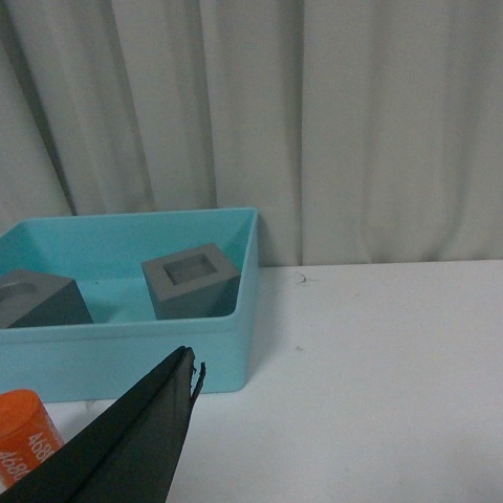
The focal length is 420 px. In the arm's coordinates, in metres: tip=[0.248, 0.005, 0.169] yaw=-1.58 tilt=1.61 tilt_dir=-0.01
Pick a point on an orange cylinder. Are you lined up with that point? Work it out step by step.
Orange cylinder: pixel (18, 438)
Where the gripper would land if lowered straight down: below the picture
Offset right in the picture ≈ -0.228 m
Offset up in the picture ≈ 0.126 m
Picture right, in the arm's axes = (cos(yaw), sin(yaw)) = (cos(-1.58), sin(-1.58)) = (-0.009, -1.000)
Picture up, in the arm's axes = (-sin(yaw), cos(yaw)) = (1.000, -0.009)
Move = offset right × picture right + offset up × picture up = -0.228 × (-0.009, -1.000) + 0.126 × (1.000, -0.009) = (0.128, 0.227) m
Target = tip + move = (0.248, 0.005) + (0.128, 0.227) = (0.376, 0.232) m
Length of the move = √(0.128² + 0.227²) = 0.261 m
Lined up (within 0.02 m)? 0.261 ≥ 0.02, so no
